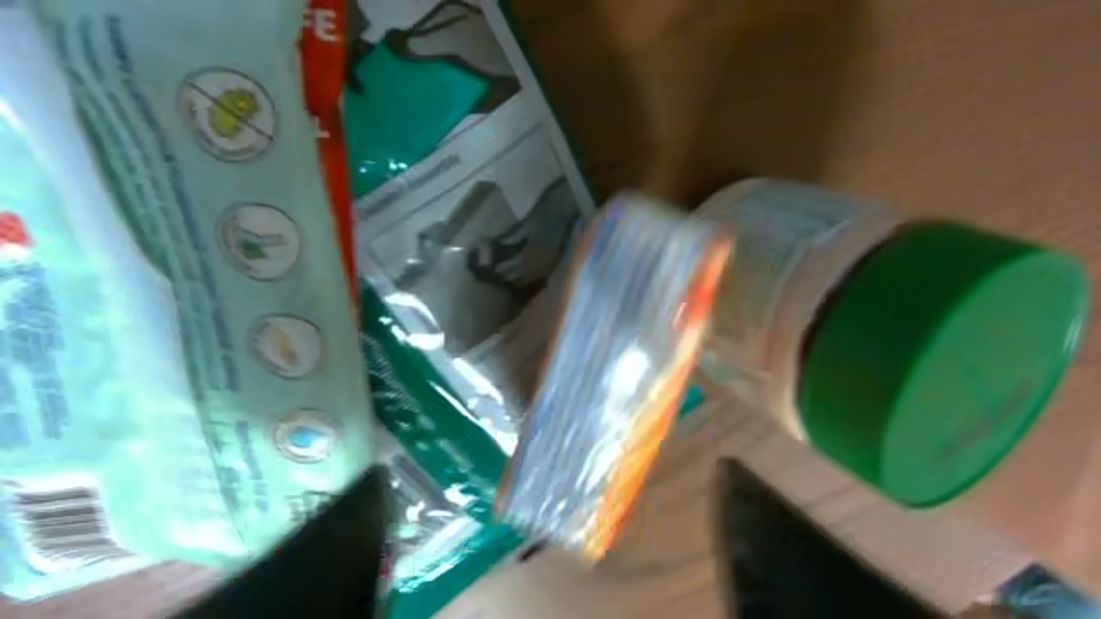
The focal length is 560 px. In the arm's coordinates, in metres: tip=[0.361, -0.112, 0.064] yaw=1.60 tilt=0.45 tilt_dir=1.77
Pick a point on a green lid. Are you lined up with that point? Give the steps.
Green lid: pixel (929, 360)
Going straight down, the gripper lands at: (446, 366)
Error right in the picture ~ 0.082 m
Error up in the picture ~ 0.017 m
Picture right, in the arm's axes = (cos(yaw), sin(yaw)) = (cos(1.60), sin(1.60)) = (-0.029, 1.000)
Picture up, in the arm's axes = (-sin(yaw), cos(yaw)) = (-1.000, -0.029)
Move = error right * picture right + error up * picture up = 0.082 * (-0.029, 1.000) + 0.017 * (-1.000, -0.029) = (-0.019, 0.082) m
Goal = tip + move = (0.361, -0.112) + (-0.019, 0.082) = (0.342, -0.030) m
Distance to move = sqrt((-0.019)**2 + 0.082**2) = 0.084 m
Lined up (within 0.02 m)? 0.084 >= 0.02, so no
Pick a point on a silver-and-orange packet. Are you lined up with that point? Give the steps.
Silver-and-orange packet: pixel (613, 379)
Going straight down, the gripper lands at: (446, 366)
Error right in the picture ~ 0.025 m
Error up in the picture ~ 0.010 m, ignoring height (the point only appears below the landing spot because of the viewpoint)
Picture right, in the arm's axes = (cos(yaw), sin(yaw)) = (cos(1.60), sin(1.60)) = (-0.029, 1.000)
Picture up, in the arm's axes = (-sin(yaw), cos(yaw)) = (-1.000, -0.029)
Move = error right * picture right + error up * picture up = 0.025 * (-0.029, 1.000) + 0.010 * (-1.000, -0.029) = (-0.011, 0.025) m
Goal = tip + move = (0.361, -0.112) + (-0.011, 0.025) = (0.350, -0.087) m
Distance to move = sqrt((-0.011)**2 + 0.025**2) = 0.027 m
Lined up (within 0.02 m)? 0.027 >= 0.02, so no
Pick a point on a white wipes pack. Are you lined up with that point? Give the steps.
White wipes pack: pixel (157, 294)
Going straight down, the gripper lands at: (446, 366)
Error right in the picture ~ -0.053 m
Error up in the picture ~ 0.036 m
Picture right, in the arm's axes = (cos(yaw), sin(yaw)) = (cos(1.60), sin(1.60)) = (-0.029, 1.000)
Picture up, in the arm's axes = (-sin(yaw), cos(yaw)) = (-1.000, -0.029)
Move = error right * picture right + error up * picture up = -0.053 * (-0.029, 1.000) + 0.036 * (-1.000, -0.029) = (-0.034, -0.054) m
Goal = tip + move = (0.361, -0.112) + (-0.034, -0.054) = (0.327, -0.166) m
Distance to move = sqrt((-0.034)**2 + (-0.054)**2) = 0.064 m
Lined up (within 0.02 m)? 0.064 >= 0.02, so no
